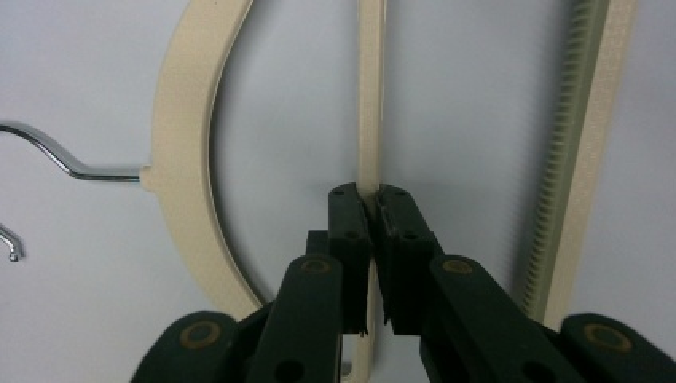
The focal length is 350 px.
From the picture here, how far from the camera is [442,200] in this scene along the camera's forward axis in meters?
0.12

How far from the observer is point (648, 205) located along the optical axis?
104mm

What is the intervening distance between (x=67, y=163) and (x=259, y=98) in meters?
0.08

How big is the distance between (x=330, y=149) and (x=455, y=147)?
40mm

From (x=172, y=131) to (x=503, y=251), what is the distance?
11.1cm

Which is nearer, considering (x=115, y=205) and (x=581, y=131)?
(x=581, y=131)

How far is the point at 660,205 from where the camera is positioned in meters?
0.11

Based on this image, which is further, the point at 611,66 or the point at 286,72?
the point at 286,72

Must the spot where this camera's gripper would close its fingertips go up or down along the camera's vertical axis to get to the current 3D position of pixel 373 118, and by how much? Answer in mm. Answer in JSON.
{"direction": "up", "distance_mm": 24}

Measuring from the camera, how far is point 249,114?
10.3 cm

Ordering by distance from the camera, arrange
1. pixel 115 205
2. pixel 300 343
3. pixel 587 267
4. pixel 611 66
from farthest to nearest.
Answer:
pixel 115 205
pixel 587 267
pixel 611 66
pixel 300 343

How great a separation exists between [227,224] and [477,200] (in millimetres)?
81

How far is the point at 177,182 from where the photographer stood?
0.09 meters

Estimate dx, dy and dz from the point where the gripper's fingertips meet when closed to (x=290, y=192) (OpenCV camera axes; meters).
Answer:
(-0.025, -0.006, 0.007)

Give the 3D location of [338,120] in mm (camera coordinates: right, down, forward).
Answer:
(0, -21, 103)

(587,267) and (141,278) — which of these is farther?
(141,278)

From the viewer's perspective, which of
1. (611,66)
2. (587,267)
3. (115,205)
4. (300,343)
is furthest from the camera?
(115,205)

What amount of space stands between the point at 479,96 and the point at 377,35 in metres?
0.04

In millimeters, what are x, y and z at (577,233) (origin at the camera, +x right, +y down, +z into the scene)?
(60, 11, 86)

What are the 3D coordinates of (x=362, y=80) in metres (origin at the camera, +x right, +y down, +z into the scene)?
(0.006, -0.026, 0.081)

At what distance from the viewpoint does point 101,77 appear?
0.376 feet

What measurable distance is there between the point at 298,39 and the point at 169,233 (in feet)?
0.25

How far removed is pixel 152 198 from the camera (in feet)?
0.42

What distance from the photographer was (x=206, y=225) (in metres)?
0.10

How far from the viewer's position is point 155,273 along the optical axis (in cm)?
13.8

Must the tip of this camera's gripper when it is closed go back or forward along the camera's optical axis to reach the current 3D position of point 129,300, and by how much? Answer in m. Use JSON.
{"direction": "forward", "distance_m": 0.031}

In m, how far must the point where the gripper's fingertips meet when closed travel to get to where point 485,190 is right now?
0.04
